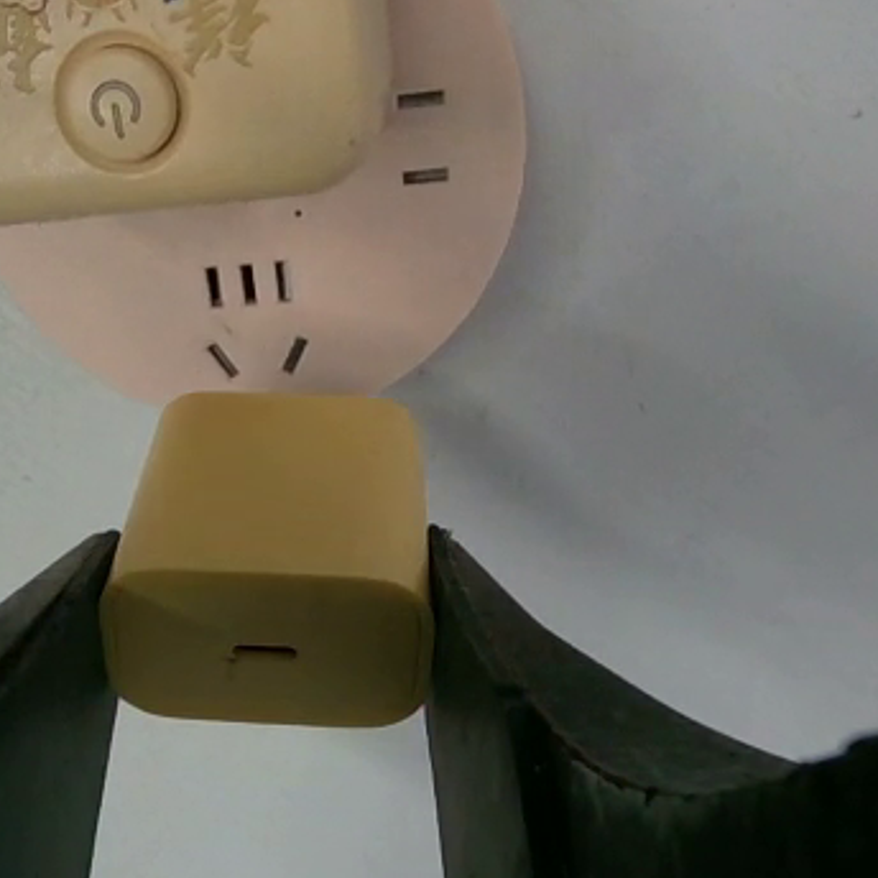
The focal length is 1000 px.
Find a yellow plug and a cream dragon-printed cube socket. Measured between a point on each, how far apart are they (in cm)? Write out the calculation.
Yellow plug: at (266, 598), depth ≈ 12.3 cm
Cream dragon-printed cube socket: at (136, 16), depth ≈ 10.9 cm
Gap in the image plane ≈ 6.7 cm
Depth gap = 12.3 - 10.9 = 1.4 cm
Straight-line distance = √(gap in the image plane² + depth gap²) = √(6.7² + 1.4²) = 6.8 cm
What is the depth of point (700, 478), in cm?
22.1
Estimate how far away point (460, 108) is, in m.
0.166
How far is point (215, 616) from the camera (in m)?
0.124
